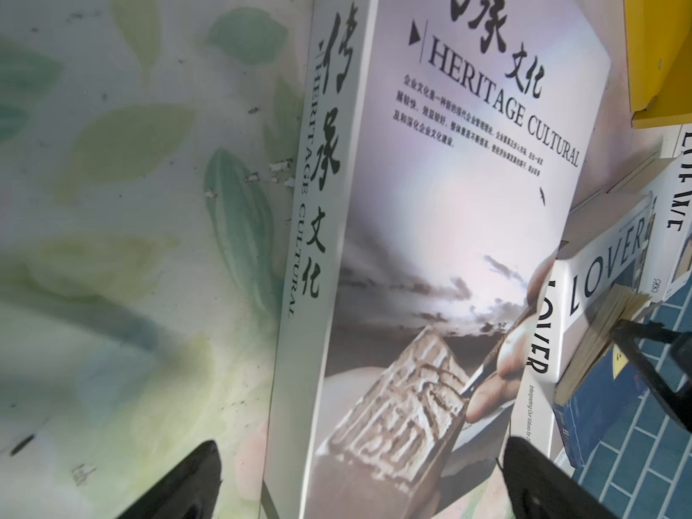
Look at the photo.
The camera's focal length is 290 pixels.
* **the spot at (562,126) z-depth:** 6.0 in.
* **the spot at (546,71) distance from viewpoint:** 5.3 in.
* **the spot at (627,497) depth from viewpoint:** 21.0 in.
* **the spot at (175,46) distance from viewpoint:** 3.8 in.
